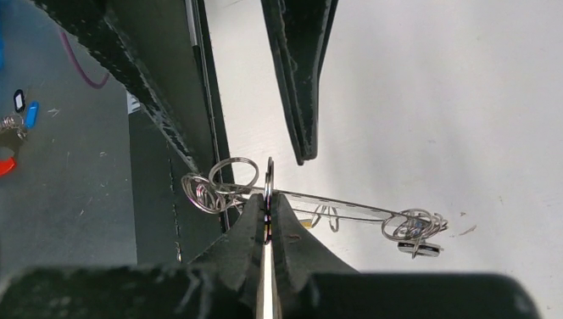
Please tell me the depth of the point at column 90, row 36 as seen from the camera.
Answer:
The camera is 9.4 centimeters from the point at column 90, row 36.
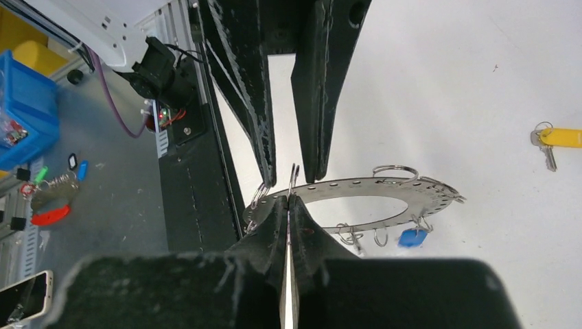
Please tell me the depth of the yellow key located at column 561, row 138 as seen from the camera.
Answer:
The camera is 34.3 centimeters from the yellow key located at column 561, row 138.
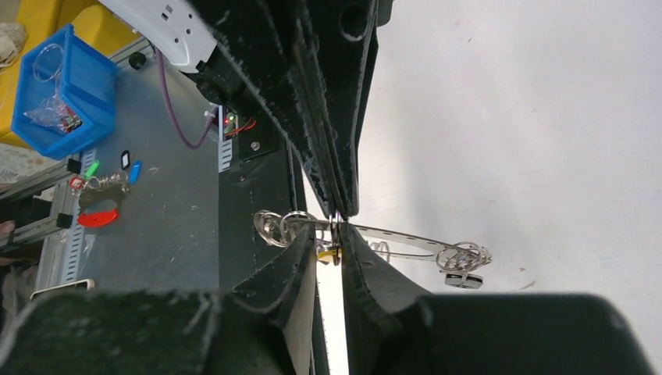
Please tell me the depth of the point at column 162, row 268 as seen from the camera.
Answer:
The camera is 54.9 centimeters from the point at column 162, row 268.
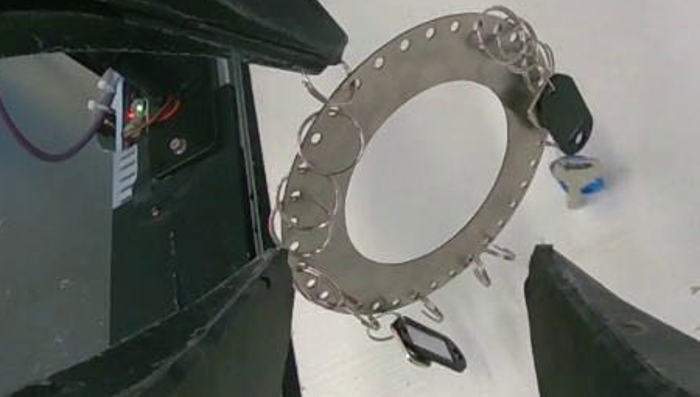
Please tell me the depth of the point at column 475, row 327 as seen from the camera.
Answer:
The camera is 37.5 centimeters from the point at column 475, row 327.
